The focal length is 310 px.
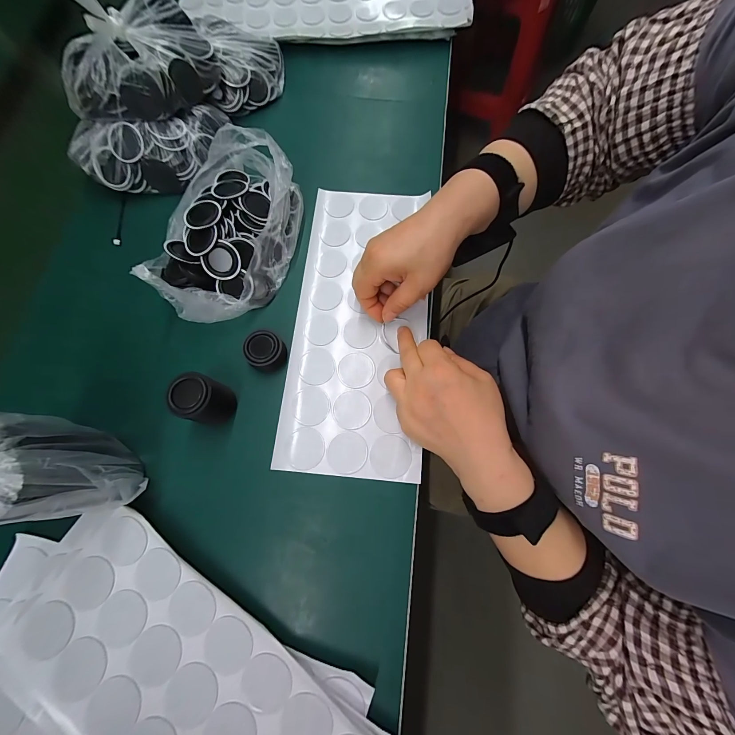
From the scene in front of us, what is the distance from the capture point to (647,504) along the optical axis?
17.9 centimetres

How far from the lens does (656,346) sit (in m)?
0.18

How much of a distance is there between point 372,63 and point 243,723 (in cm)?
74.7

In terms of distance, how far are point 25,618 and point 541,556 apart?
16.57 inches

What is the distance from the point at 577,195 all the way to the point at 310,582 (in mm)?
436

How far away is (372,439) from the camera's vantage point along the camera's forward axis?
300 mm

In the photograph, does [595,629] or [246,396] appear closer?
[595,629]

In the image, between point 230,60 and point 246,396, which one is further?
point 230,60

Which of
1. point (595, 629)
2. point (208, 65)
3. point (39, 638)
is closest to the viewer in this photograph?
point (595, 629)

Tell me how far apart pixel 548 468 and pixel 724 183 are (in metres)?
0.20

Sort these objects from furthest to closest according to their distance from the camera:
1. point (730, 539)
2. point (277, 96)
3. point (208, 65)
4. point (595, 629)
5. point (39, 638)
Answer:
1. point (277, 96)
2. point (208, 65)
3. point (39, 638)
4. point (595, 629)
5. point (730, 539)

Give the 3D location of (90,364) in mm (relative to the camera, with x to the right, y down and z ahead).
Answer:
(-285, -3, 317)

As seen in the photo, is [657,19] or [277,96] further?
[277,96]

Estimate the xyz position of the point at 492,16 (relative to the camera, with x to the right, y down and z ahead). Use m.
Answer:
(0.380, -1.063, 0.934)

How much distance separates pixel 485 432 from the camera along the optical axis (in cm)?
23.7

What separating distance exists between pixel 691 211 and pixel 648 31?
0.513ft

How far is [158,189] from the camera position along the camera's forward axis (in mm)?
378

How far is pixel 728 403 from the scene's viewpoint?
0.15 m

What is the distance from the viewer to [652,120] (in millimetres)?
223

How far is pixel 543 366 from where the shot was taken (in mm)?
258

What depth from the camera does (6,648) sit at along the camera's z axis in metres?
0.25

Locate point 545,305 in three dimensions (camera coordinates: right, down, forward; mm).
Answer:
(155, -54, 268)

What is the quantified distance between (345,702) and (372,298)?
0.33 meters
